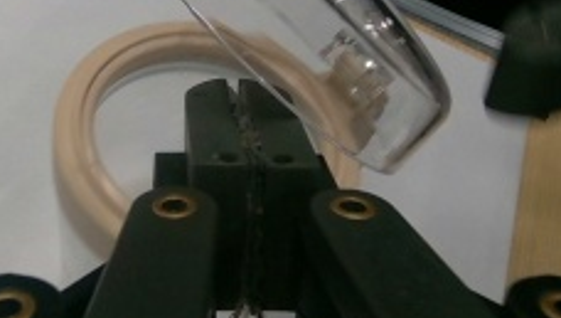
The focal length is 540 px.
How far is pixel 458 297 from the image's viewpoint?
64 mm

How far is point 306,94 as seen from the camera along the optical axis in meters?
0.101

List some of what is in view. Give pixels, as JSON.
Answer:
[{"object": "ring", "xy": [82, 126]}]

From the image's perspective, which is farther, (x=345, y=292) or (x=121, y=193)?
(x=121, y=193)

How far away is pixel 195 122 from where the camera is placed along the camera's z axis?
9.9 cm

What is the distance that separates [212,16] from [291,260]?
45 mm

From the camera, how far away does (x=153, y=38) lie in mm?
149

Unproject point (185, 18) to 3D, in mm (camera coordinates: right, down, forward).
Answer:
(-54, -79, 295)

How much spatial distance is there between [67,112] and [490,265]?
20.9cm

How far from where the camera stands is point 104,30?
272mm

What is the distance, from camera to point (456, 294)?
6.5 cm

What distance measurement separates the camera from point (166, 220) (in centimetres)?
7.4

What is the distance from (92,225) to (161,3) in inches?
8.26

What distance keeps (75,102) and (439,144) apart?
216 millimetres

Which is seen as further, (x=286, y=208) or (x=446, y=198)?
(x=446, y=198)

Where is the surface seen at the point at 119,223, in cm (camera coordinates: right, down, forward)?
(-3.5, 1.4, 11.4)

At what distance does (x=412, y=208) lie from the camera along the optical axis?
26.6 centimetres

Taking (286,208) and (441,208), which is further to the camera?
(441,208)
